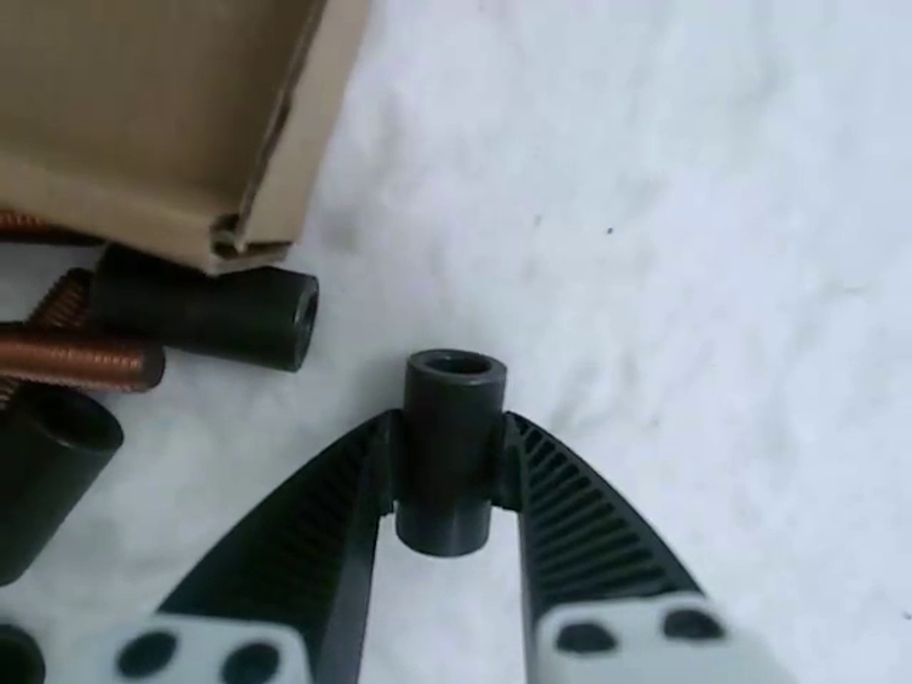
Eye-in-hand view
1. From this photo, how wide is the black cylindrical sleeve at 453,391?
Around 1.7 centimeters across.
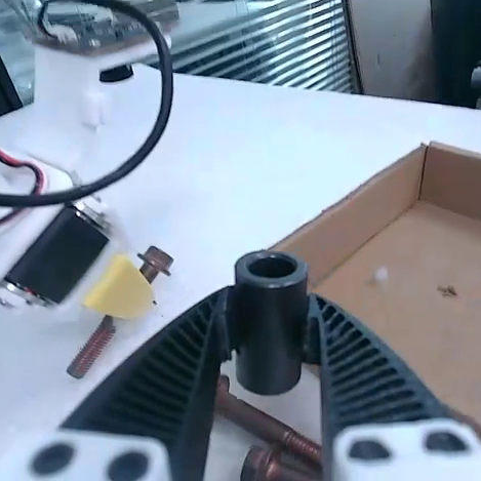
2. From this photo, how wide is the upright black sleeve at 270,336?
Around 2.1 centimeters across.
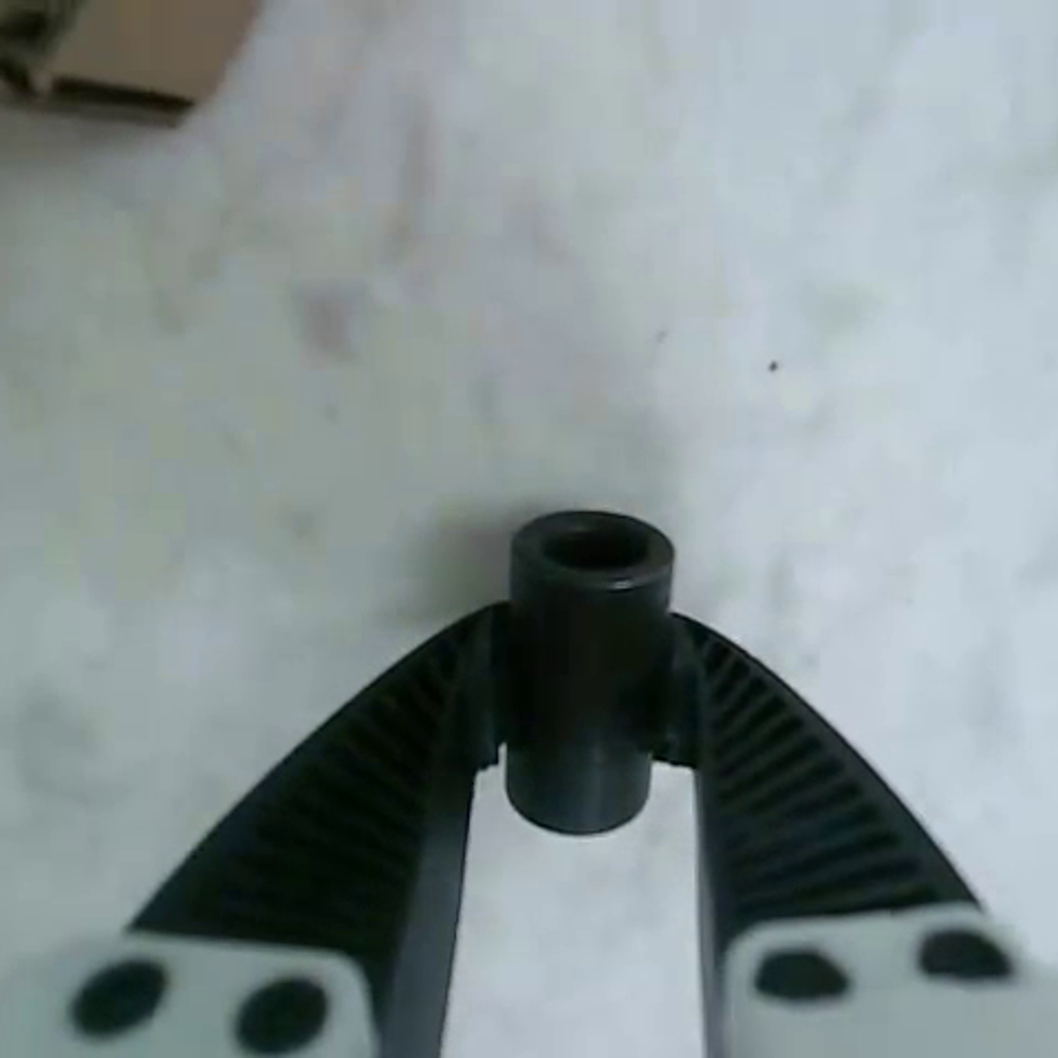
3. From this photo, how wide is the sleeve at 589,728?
Around 2.0 centimeters across.
